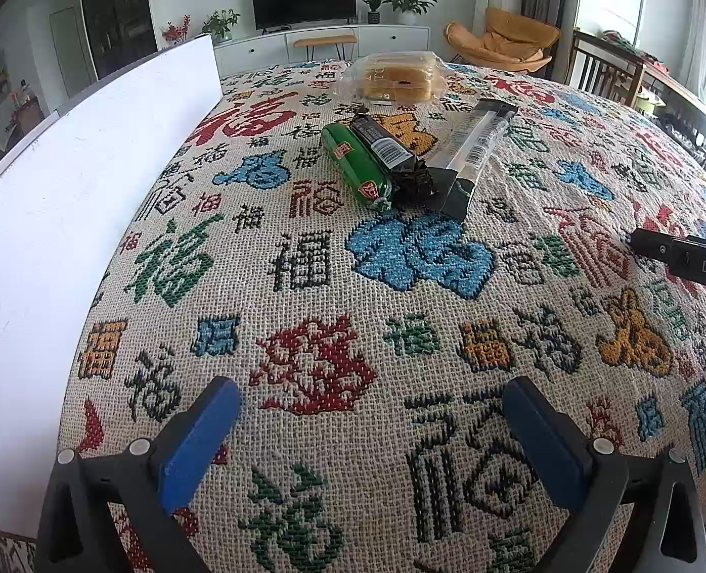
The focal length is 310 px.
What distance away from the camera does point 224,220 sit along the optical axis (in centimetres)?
17.4

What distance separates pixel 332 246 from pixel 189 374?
9.2cm

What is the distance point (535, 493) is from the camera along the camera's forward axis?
0.261ft

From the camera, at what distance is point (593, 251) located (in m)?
0.147

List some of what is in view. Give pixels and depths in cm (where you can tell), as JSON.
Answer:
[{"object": "white board", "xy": [61, 194]}, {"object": "green packet", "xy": [357, 164], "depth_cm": 16.8}, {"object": "long clear-and-black packet", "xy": [471, 155]}]

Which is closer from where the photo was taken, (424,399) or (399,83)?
(424,399)

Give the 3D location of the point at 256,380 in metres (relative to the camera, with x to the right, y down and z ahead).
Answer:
(-0.039, 0.037, 0.115)

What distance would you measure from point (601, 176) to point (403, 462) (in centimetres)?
28.9

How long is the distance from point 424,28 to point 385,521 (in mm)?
2919

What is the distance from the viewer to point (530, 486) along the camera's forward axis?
82 millimetres

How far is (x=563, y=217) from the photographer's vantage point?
168mm

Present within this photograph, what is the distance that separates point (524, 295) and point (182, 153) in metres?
0.300

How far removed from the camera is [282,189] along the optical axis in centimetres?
19.0

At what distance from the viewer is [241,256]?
0.510ft

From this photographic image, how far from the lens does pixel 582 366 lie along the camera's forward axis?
4.22 inches

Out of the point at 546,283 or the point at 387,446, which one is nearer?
the point at 387,446

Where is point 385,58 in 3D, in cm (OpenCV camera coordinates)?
(3.0, -23.4, 25.7)

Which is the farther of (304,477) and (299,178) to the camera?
(299,178)
